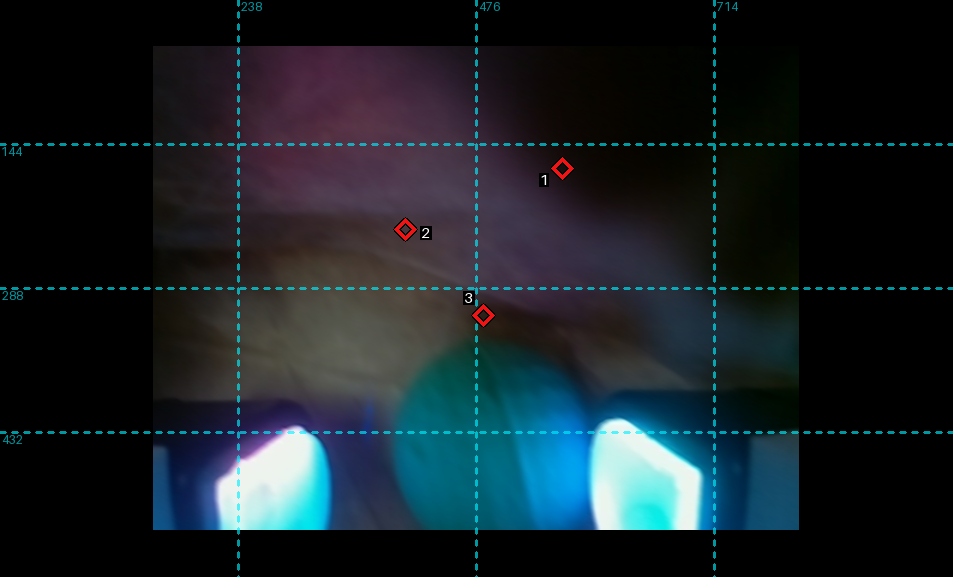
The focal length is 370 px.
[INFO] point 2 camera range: 3.6 in
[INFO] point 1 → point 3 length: 1.6 in
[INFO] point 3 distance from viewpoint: 3.6 in
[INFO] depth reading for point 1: 3.5 in
